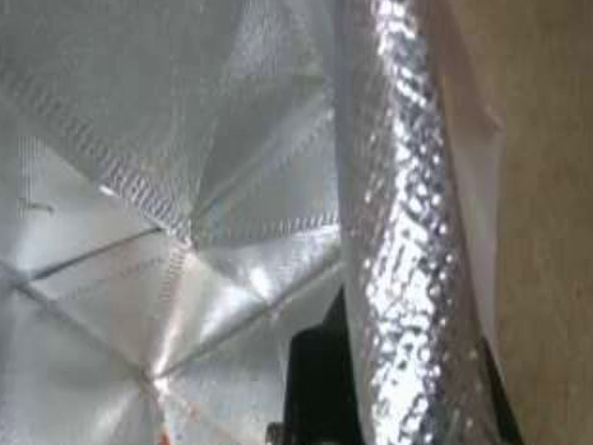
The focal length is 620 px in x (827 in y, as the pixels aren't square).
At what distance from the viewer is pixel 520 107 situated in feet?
2.91

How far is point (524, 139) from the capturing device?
856 mm

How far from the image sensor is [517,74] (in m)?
0.93

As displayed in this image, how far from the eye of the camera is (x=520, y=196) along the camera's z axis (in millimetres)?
802

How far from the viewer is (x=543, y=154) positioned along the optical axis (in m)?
0.83

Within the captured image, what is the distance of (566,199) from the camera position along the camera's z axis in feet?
2.54

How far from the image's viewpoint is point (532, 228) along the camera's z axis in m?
0.77
